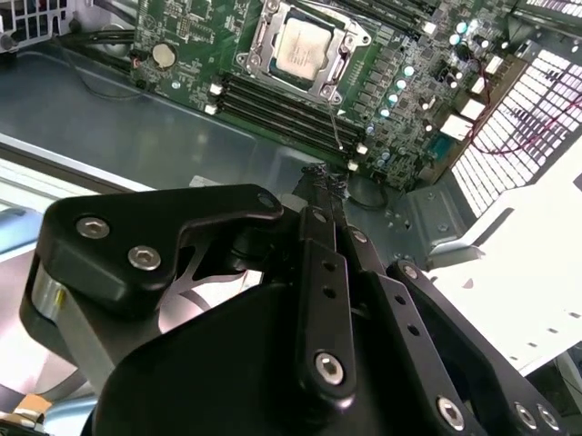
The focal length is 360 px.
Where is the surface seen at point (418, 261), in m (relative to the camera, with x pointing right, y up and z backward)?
(0.095, -0.033, -0.265)

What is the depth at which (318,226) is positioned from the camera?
4.50 inches

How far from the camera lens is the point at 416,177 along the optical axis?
373mm

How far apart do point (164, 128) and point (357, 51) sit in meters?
0.181

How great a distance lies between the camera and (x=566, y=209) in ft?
0.802

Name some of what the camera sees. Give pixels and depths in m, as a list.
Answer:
- cpu (299, 47): 0.304 m

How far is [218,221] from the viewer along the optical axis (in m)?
0.096

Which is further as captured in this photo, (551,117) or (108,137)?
(108,137)

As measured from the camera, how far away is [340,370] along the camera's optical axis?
0.063m

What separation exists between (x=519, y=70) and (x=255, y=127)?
22.9 centimetres

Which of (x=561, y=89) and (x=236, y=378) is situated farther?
(x=561, y=89)

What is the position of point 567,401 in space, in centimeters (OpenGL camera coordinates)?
(134.4, -89.4, -172.4)

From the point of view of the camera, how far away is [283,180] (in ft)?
1.066

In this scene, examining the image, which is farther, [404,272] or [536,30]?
[536,30]

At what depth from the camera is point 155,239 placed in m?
0.078

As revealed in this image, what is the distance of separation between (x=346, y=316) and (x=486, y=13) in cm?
31.0

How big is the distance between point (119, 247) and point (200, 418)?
37 mm

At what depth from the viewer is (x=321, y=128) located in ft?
1.153
